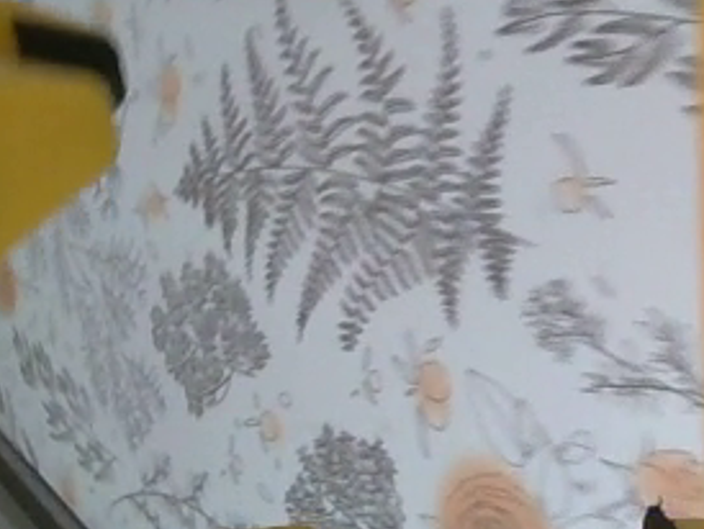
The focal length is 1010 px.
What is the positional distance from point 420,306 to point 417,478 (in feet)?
0.152

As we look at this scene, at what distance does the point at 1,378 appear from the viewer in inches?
20.15

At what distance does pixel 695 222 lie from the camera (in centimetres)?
19.3

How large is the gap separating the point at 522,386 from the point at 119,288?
20.8 centimetres

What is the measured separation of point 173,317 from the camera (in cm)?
36.7

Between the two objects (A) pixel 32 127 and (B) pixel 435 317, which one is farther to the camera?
(B) pixel 435 317

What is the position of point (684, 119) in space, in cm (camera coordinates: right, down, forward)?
(6.6, -2.9, 19.2)

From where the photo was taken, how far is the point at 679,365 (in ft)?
0.655

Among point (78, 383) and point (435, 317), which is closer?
point (435, 317)

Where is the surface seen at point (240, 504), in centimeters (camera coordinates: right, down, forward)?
(-3.5, 7.8, 34.3)

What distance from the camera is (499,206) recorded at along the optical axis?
9.25 inches

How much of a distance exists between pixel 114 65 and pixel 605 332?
12.0 cm

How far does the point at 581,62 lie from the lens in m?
0.211

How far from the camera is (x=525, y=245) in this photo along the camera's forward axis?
23.0 centimetres

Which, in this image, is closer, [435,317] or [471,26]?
[471,26]

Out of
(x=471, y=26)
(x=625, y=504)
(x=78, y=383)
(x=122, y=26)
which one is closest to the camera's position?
(x=625, y=504)

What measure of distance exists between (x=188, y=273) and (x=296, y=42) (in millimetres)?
100

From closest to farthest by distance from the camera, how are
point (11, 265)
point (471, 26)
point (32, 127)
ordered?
point (32, 127) → point (471, 26) → point (11, 265)

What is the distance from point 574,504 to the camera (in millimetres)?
226

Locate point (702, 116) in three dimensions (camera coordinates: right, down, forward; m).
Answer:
(0.069, -0.029, 0.189)

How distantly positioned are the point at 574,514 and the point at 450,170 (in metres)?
0.086

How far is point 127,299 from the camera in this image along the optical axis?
396mm

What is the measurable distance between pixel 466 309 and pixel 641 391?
0.053 m
